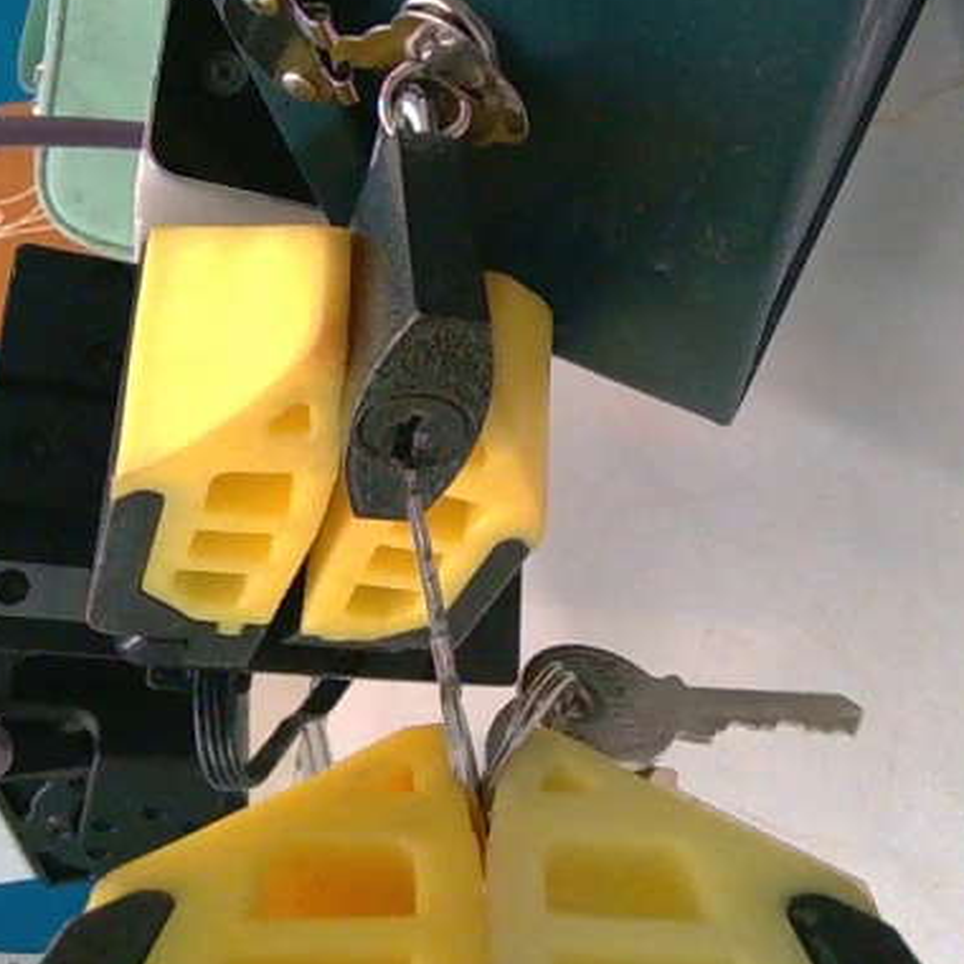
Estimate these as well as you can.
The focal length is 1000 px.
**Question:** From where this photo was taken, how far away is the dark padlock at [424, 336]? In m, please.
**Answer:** 0.09 m

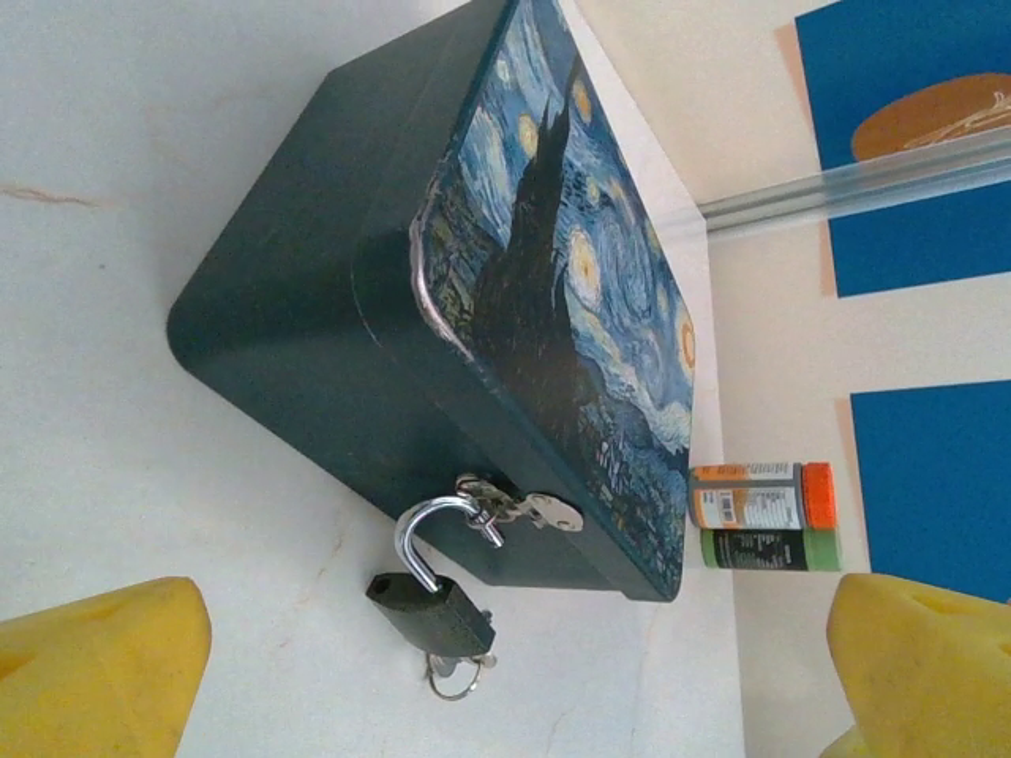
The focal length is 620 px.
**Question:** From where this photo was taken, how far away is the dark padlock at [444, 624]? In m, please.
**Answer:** 0.18 m

